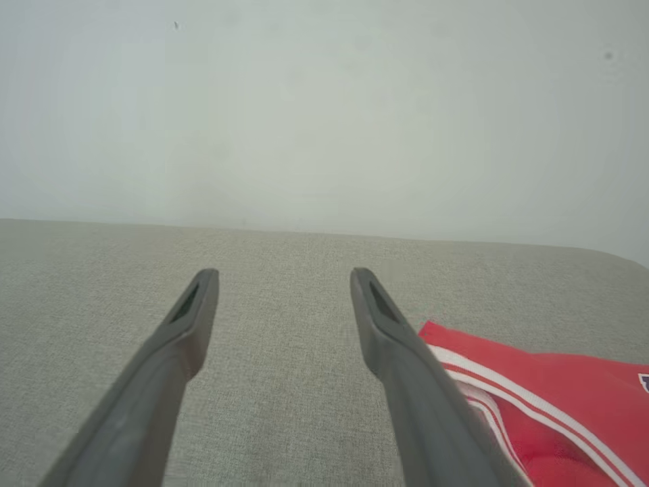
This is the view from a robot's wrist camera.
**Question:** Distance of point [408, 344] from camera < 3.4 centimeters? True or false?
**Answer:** False.

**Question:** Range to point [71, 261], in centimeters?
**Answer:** 32.8 centimeters.

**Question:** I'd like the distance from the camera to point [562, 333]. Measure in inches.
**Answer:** 10.8 inches.

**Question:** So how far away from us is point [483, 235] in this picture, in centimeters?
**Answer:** 54.9 centimeters.

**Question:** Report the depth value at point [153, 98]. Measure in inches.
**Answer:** 18.9 inches.

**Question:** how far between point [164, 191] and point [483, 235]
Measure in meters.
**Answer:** 0.538 meters.

